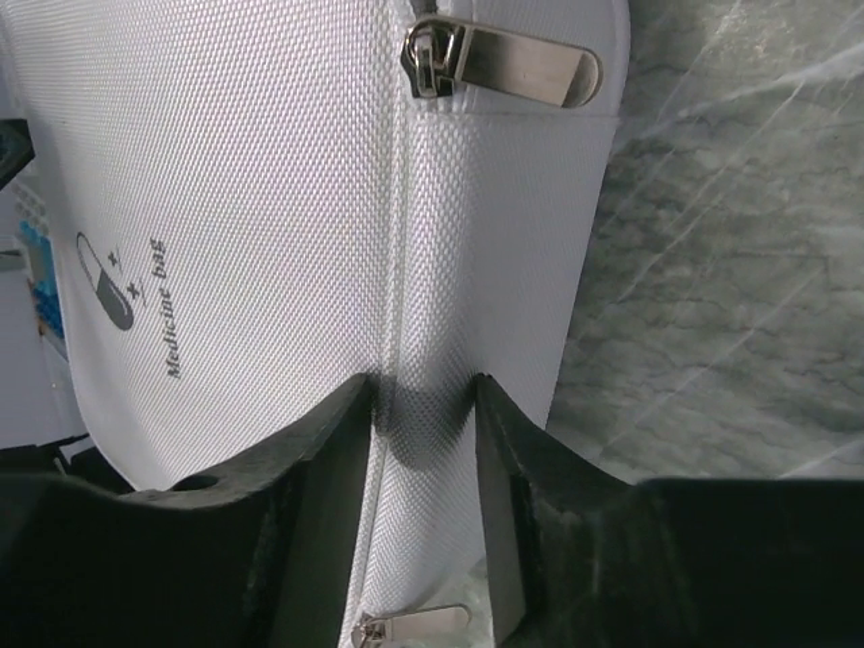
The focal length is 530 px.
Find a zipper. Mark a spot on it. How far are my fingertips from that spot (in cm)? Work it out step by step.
Where the fingertips would meet: at (423, 387), depth: about 14.9 cm
Zipper: at (446, 50), depth: about 9.3 cm
Ahead = object depth - fingertip depth = 9.3 - 14.9 = -5.6 cm
Right of the fingertips: about 0.6 cm
Down from the fingertips: about -6.6 cm
Distance = sqrt(ahead^2 + right^2 + down^2) = sqrt((-5.6)^2 + 0.6^2 + (-6.6)^2) = 8.7 cm
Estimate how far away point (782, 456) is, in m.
0.159
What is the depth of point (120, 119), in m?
0.164
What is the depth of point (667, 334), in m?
0.170
